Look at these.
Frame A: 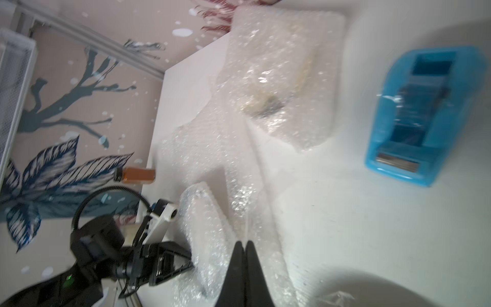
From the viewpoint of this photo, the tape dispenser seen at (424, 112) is 12.8 centimetres away.
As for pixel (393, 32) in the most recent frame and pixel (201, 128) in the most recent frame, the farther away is pixel (201, 128) in the most recent frame.
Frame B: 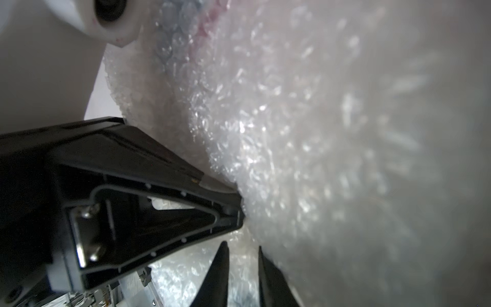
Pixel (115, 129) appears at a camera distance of 9.2 centimetres.
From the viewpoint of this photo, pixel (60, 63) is 7.2 centimetres away.
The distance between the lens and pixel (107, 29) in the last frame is 7.3 centimetres.
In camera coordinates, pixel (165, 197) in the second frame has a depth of 7.9 centimetres.
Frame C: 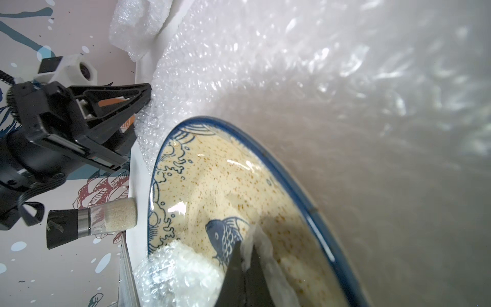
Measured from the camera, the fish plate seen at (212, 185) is 12.9 centimetres away.
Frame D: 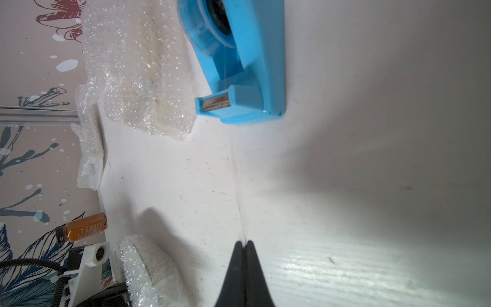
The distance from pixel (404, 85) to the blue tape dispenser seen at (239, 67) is 8.4 centimetres.
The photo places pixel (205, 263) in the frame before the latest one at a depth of 13.2 centimetres.
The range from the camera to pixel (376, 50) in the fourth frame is 8.1 centimetres.
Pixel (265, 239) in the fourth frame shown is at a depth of 13.8 centimetres.
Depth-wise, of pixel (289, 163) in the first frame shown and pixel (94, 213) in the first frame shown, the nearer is pixel (289, 163) in the first frame shown.
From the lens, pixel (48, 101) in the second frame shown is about 7.7 centimetres away.
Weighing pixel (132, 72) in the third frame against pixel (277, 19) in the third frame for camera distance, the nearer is pixel (277, 19) in the third frame.
